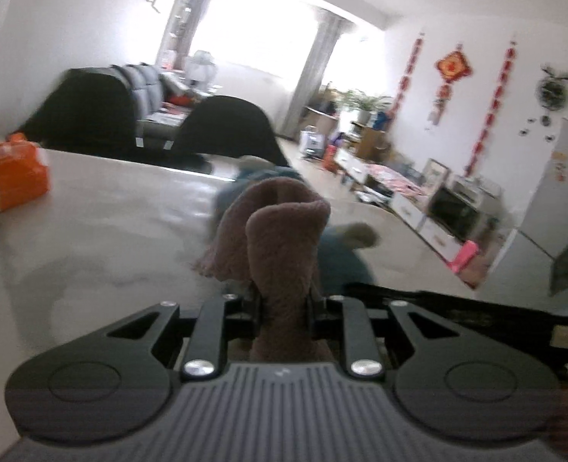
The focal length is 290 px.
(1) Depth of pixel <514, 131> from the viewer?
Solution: 1.7 m
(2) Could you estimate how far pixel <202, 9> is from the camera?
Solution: 3.3 m
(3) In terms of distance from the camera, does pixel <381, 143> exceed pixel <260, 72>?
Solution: Nope
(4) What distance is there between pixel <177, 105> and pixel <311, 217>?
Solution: 3.4 m
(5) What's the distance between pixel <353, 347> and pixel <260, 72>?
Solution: 5.0 m
